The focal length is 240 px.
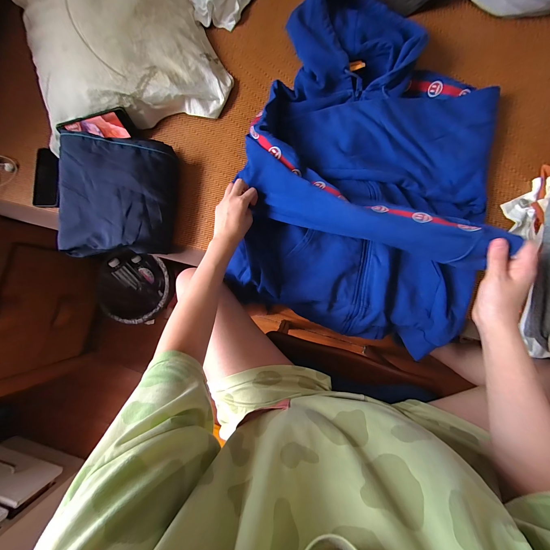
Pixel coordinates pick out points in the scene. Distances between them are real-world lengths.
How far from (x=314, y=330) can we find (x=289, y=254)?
541mm

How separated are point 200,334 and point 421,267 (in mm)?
464

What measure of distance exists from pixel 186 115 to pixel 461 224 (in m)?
0.643

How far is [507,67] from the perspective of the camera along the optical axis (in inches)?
20.80

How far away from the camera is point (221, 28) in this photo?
0.591 metres

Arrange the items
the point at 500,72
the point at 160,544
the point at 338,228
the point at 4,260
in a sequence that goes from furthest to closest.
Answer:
the point at 4,260 → the point at 500,72 → the point at 338,228 → the point at 160,544

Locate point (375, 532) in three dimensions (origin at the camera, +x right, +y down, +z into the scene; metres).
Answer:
(0.082, 0.210, 0.194)

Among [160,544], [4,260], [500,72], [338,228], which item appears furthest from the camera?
[4,260]

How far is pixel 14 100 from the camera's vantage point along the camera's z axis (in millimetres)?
673

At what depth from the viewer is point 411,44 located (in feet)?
1.561

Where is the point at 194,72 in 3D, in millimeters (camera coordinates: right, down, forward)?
(-185, -465, 547)

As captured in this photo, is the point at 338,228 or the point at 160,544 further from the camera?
the point at 338,228

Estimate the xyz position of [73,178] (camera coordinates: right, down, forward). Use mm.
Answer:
(-418, -200, 494)

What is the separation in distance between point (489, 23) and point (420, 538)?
36.47 inches

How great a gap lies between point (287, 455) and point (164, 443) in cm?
12.1

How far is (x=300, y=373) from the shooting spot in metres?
0.474

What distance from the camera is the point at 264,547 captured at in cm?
17.3

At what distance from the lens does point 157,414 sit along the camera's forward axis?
233mm

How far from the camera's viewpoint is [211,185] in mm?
581

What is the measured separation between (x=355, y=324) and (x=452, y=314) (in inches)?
7.46

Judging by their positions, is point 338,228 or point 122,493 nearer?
point 122,493

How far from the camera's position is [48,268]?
742 mm

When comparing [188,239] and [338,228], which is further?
[188,239]
